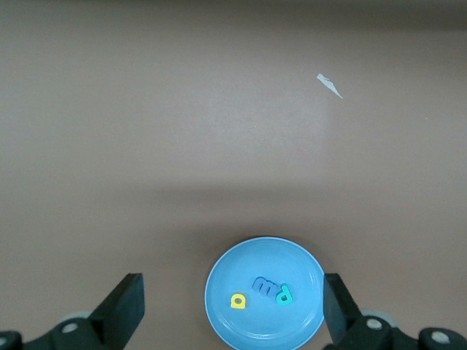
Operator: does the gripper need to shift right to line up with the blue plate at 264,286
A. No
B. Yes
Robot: B. Yes
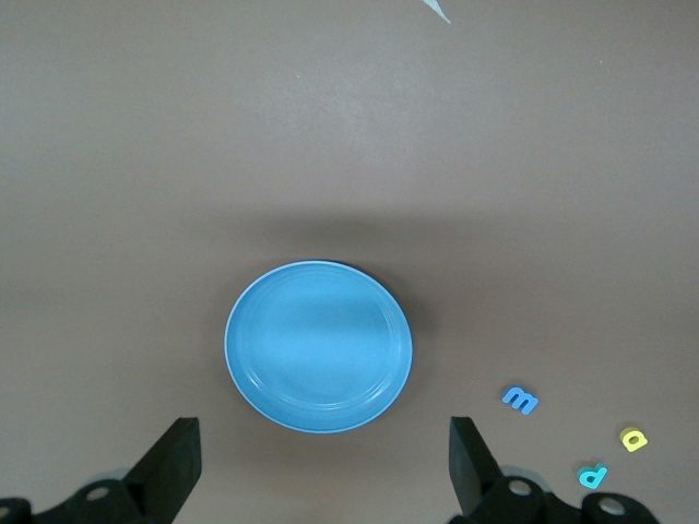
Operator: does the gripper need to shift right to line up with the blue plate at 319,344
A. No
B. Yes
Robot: A. No
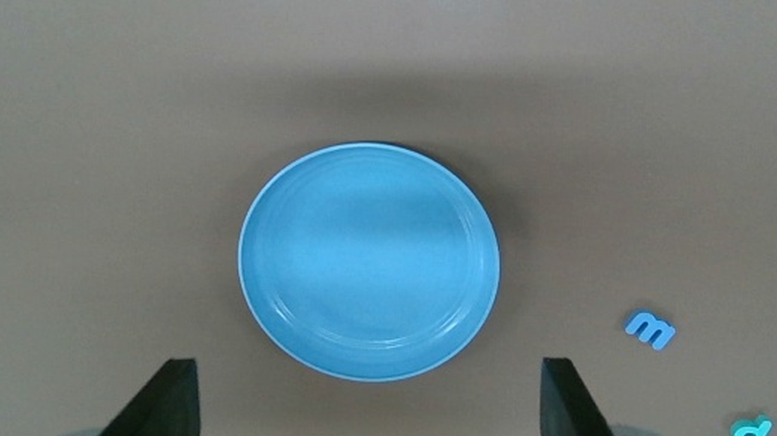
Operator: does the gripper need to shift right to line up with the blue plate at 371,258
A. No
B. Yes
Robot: A. No
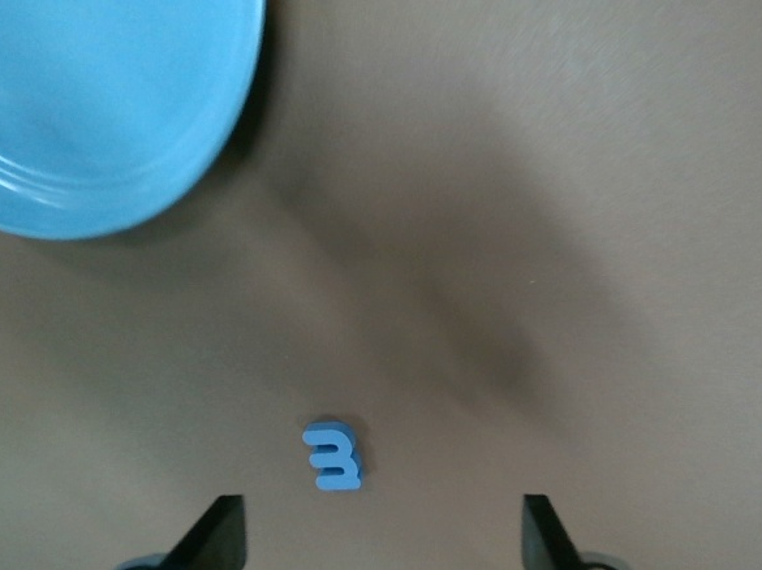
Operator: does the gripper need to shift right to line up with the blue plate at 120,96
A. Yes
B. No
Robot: B. No
